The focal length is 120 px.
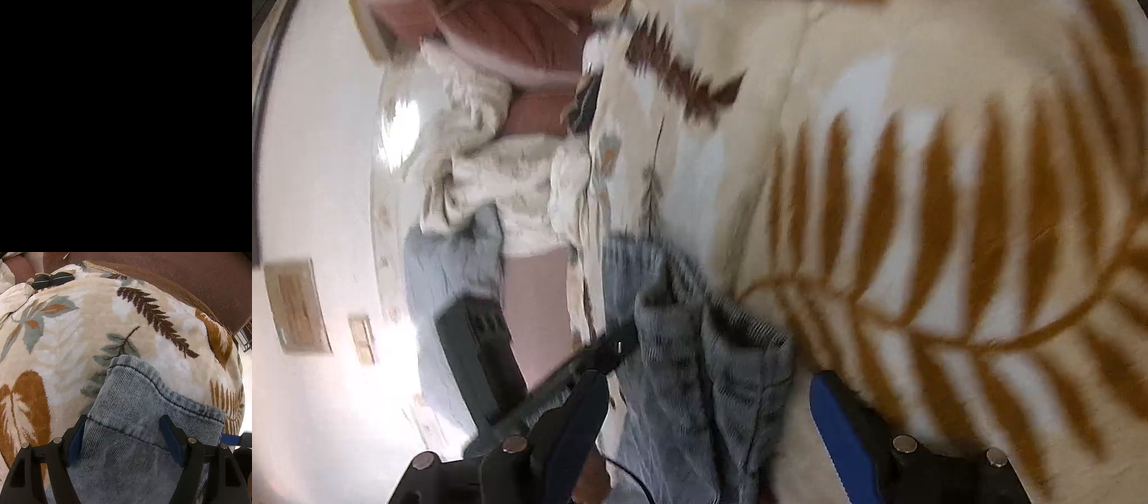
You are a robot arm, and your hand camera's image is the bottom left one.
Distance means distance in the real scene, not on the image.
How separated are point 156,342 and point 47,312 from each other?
201 millimetres

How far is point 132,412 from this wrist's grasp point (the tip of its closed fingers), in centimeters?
2.5

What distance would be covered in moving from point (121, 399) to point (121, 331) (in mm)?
110

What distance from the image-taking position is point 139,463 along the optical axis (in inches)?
3.68

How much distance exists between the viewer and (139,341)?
0.556 feet

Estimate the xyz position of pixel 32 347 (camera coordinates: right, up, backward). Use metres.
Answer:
(-0.136, 0.048, -0.130)

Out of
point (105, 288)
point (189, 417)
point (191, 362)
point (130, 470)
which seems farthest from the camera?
point (105, 288)

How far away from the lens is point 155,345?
17.1cm

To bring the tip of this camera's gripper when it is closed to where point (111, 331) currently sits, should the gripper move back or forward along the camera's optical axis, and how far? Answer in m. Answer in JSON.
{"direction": "forward", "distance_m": 0.038}

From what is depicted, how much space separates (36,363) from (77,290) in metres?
0.178

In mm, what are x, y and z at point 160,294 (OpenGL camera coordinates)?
(83, 197, -221)

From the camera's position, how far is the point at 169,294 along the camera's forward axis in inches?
9.02

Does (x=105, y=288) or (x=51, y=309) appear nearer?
(x=51, y=309)

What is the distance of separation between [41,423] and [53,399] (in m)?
0.032

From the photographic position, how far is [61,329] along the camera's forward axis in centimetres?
15.1

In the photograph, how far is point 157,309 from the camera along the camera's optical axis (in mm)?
200

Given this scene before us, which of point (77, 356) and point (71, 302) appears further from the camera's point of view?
point (71, 302)

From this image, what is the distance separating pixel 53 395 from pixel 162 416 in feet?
0.398

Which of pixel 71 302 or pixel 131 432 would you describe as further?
pixel 71 302

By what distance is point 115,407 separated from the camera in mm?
104

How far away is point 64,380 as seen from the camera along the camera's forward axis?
0.415ft

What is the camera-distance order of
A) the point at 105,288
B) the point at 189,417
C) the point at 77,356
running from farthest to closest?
the point at 105,288
the point at 77,356
the point at 189,417

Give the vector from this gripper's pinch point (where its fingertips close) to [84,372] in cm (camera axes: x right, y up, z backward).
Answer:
(-4.7, 5.0, -0.7)

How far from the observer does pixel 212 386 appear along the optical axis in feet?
0.531

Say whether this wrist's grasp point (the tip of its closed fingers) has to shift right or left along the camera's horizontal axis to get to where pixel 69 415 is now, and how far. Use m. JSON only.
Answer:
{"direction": "left", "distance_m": 0.058}

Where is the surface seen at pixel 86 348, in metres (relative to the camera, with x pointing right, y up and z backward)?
(-0.052, 0.040, -0.148)

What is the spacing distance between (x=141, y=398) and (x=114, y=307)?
17.0cm
